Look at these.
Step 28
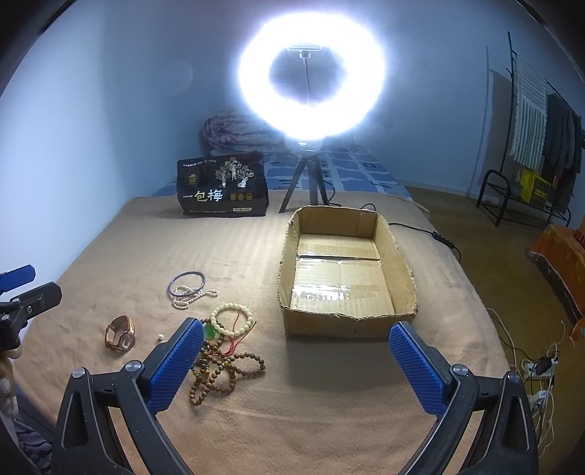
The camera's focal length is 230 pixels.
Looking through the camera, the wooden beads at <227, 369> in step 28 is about 24.0 centimeters away.
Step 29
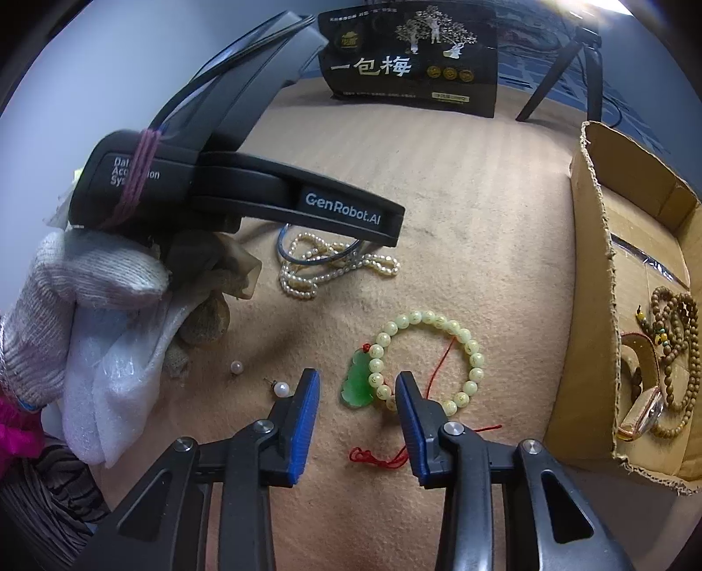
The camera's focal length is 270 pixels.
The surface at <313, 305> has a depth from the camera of 16.7 centimeters.
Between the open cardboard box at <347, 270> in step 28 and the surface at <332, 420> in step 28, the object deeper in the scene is the open cardboard box at <347, 270> in step 28.
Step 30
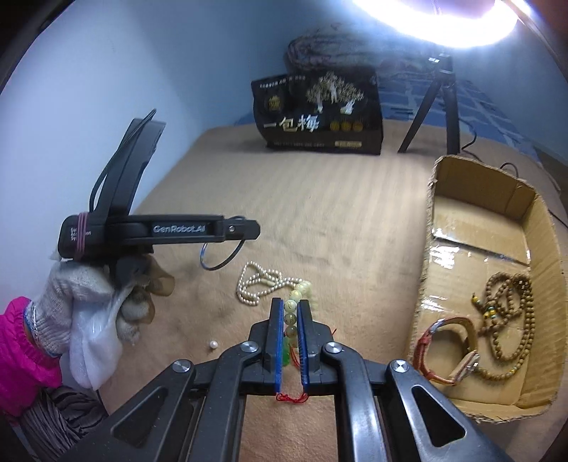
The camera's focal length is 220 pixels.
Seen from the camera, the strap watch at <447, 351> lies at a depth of 13.6 centimeters.
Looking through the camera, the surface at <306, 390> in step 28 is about 22.3 centimeters away.
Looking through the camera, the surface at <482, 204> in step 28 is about 143.3 centimeters away.
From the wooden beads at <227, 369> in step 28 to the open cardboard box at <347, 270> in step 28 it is 24.7 centimeters.
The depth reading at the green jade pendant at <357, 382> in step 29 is 14.0 centimeters.
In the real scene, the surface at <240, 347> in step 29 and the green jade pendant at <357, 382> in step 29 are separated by 8.2 centimeters, point to point.
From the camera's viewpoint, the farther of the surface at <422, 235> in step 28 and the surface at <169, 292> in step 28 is the surface at <422, 235> in step 28.
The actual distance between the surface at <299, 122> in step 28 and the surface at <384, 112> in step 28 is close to 143.4 centimeters.
